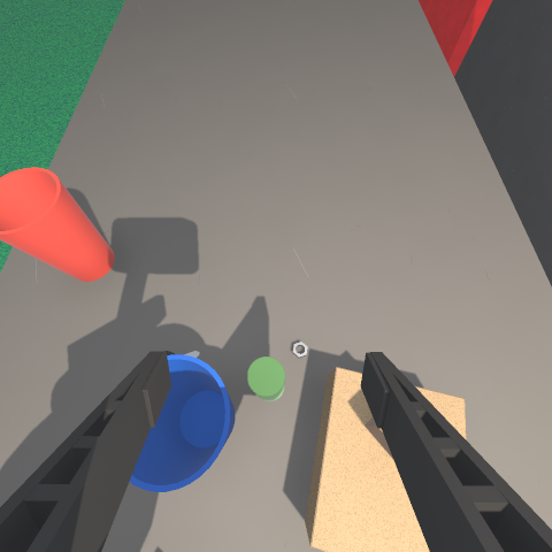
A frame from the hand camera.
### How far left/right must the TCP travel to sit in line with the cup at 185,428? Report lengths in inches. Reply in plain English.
It's 2.7in left.

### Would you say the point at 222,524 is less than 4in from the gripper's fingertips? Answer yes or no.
No

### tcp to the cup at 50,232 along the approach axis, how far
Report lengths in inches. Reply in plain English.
Roughly 5.5in ahead of the tips.

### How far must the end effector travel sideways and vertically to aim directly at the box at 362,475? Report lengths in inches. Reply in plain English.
You'd go 2.5in right and 4.5in down.

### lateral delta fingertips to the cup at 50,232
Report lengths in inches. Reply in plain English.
Maybe 7.1in left.

